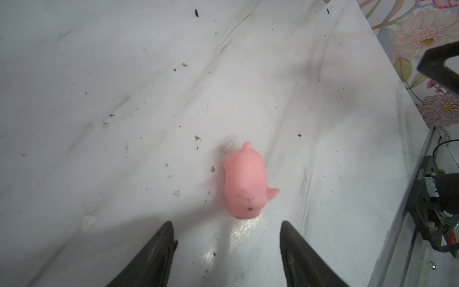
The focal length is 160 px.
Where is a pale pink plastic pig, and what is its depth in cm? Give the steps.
Pixel: (247, 192)
Opposite edges: (223, 194), (266, 171)
Size in pixels = √((266 − 223)² + (194 − 171)²) = 49 px
Physical size ≈ 3.3 cm
Distance from the camera = focal length × physical size ÷ size in pixels = 160 × 3.3 ÷ 49 = 10.8 cm
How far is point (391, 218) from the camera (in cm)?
22.0
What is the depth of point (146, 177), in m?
0.101
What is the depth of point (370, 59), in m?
0.374
